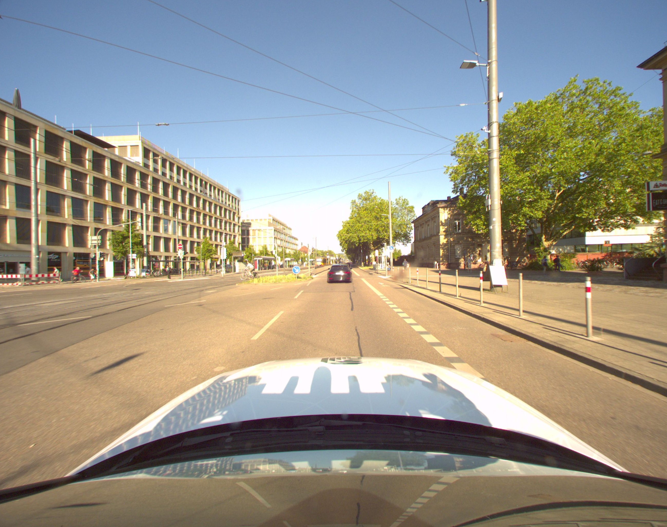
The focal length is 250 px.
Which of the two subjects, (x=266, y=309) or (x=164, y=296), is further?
(x=164, y=296)

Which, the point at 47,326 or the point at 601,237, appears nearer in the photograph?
the point at 47,326

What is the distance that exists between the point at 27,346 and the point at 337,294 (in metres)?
9.41

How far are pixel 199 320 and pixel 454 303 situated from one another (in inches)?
322

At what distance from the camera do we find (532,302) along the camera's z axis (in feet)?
26.6

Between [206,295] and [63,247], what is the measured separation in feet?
115

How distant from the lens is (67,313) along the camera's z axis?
845 cm

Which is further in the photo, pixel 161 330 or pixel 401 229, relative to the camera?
pixel 401 229

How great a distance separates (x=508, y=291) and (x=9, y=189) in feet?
155

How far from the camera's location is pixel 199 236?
206ft

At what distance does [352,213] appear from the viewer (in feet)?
198

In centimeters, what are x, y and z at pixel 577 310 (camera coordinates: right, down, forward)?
(665, 125, 669)

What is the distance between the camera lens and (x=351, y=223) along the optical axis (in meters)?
54.6

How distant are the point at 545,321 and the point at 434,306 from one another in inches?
126

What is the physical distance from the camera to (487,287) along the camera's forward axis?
12643 mm

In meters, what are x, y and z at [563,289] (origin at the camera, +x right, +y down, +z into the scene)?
(9.84, 1.10, 10.47)

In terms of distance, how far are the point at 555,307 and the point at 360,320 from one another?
5.69m

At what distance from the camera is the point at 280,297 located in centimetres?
1162

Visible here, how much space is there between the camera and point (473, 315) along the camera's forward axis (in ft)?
23.1

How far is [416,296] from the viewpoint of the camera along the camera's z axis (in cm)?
1103

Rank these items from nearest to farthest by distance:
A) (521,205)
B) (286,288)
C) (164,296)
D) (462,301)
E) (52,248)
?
(462,301), (164,296), (286,288), (521,205), (52,248)

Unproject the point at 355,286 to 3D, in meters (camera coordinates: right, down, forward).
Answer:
(1.45, 1.47, 16.45)

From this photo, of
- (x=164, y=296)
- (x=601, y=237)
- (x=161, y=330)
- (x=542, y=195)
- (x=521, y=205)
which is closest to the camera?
(x=161, y=330)
